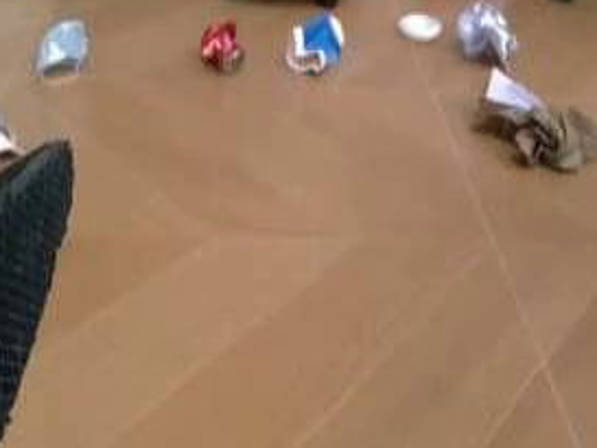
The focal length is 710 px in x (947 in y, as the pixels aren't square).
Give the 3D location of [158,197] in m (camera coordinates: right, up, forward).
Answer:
(-0.212, 0.031, 1.052)

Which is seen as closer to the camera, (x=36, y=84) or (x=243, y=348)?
(x=243, y=348)

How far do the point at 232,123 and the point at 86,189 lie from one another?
0.942 ft

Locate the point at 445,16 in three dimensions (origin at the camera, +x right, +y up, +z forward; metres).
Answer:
(0.349, 0.376, 1.661)

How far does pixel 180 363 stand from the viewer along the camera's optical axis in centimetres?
81.9

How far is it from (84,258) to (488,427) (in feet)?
1.752

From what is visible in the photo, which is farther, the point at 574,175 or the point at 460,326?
the point at 574,175

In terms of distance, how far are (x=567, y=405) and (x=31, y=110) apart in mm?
922

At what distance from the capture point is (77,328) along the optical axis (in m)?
0.845

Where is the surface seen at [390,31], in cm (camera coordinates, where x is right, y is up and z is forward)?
(20.5, 32.8, 156.6)

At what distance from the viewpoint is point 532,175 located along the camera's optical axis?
116.8 cm

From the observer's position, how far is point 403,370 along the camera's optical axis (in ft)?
2.746

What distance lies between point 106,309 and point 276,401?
0.781 feet

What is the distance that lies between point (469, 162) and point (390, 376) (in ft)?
1.482

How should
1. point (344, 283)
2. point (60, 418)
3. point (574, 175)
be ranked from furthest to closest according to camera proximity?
point (574, 175) → point (344, 283) → point (60, 418)

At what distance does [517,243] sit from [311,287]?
0.322 meters

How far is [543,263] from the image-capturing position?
1.003 metres

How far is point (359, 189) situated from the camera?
3.617ft

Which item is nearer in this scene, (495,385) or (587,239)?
(495,385)

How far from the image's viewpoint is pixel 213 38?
1.362 meters

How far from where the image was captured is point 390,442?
76.1 cm

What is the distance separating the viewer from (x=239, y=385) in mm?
805

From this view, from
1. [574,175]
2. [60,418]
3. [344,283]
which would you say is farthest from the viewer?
[574,175]
